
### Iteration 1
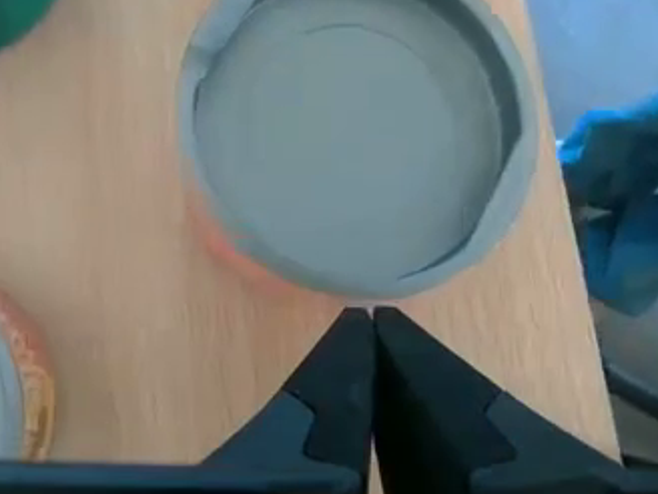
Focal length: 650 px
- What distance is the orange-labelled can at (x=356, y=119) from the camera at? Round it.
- approximately 13 centimetres

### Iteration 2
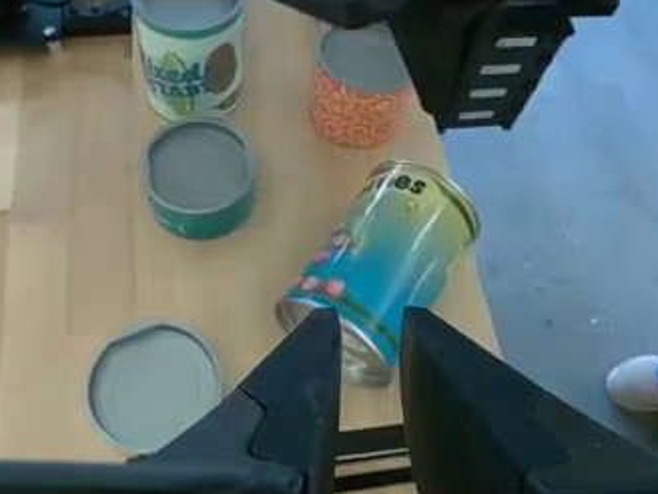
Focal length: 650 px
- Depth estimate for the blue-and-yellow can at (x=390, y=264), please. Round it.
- approximately 32 centimetres

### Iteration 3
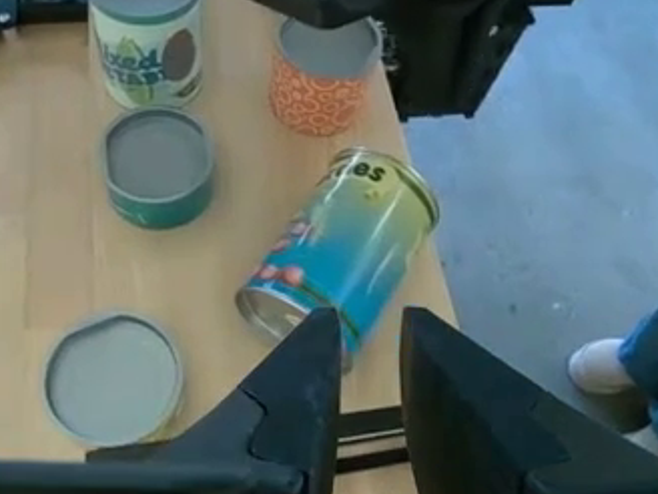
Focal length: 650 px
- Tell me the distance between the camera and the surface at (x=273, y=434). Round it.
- approximately 6 centimetres
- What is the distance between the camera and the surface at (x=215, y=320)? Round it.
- approximately 35 centimetres
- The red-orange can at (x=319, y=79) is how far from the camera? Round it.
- approximately 38 centimetres
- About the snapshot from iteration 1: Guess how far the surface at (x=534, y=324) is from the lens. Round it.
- approximately 18 centimetres

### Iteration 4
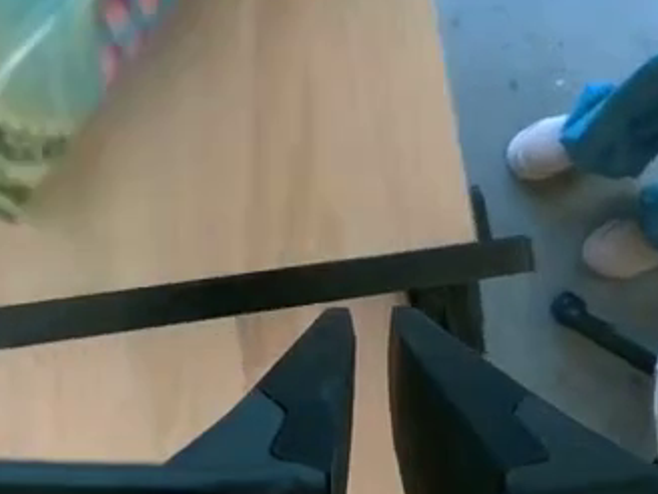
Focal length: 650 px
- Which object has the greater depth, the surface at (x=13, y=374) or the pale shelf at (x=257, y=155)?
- the surface at (x=13, y=374)
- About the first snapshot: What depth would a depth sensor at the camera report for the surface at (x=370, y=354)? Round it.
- approximately 9 centimetres
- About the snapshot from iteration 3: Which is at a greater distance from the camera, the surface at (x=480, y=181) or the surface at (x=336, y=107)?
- the surface at (x=480, y=181)
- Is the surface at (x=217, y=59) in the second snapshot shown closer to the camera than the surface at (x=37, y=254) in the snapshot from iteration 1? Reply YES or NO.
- NO
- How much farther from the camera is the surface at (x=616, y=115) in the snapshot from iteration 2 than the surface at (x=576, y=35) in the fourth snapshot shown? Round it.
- 36 centimetres
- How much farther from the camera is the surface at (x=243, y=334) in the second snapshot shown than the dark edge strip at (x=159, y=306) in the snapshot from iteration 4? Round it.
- 18 centimetres
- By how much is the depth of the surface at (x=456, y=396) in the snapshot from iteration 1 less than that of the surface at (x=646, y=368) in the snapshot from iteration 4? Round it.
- 108 centimetres
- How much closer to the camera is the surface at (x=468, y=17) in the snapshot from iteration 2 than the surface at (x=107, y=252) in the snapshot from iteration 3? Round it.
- 11 centimetres
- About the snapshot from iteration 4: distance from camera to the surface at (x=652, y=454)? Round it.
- approximately 122 centimetres
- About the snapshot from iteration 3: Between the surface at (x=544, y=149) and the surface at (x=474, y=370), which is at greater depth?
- the surface at (x=544, y=149)
